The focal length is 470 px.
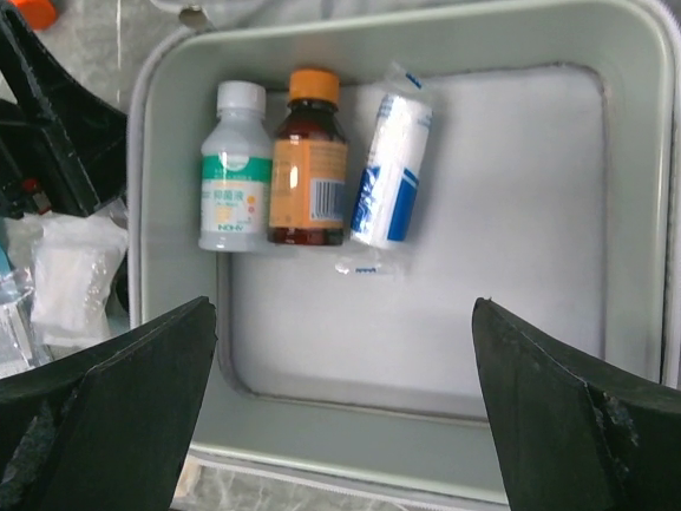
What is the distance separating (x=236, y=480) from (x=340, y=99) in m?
0.28

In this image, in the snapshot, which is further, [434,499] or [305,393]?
[305,393]

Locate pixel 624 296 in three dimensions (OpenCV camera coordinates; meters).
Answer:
(0.133, 0.019, 0.210)

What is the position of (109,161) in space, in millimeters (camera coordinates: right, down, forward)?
(-130, -53, 265)

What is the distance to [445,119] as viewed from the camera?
0.900 feet

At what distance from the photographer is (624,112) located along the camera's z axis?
0.22 meters

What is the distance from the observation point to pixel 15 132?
9.18 inches

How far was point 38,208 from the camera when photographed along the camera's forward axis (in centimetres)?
24.8

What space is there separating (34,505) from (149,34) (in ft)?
1.15

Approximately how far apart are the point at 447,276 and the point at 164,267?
6.40 inches

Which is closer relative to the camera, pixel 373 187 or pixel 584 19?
pixel 584 19

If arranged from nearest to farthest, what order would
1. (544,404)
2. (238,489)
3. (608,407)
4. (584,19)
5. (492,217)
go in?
(608,407)
(544,404)
(584,19)
(492,217)
(238,489)

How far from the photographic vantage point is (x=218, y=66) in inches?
10.20

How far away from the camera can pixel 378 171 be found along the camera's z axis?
0.25 m

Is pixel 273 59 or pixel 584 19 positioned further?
pixel 273 59

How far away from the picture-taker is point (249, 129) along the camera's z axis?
0.890 feet

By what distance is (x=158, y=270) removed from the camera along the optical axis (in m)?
0.26

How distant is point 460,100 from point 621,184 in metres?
0.10

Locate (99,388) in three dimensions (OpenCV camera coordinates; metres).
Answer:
(-0.043, 0.024, 0.085)

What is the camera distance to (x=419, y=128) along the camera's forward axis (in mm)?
248

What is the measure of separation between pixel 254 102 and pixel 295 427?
0.632 feet

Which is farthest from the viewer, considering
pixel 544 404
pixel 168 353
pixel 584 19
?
pixel 584 19

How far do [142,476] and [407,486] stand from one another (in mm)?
145
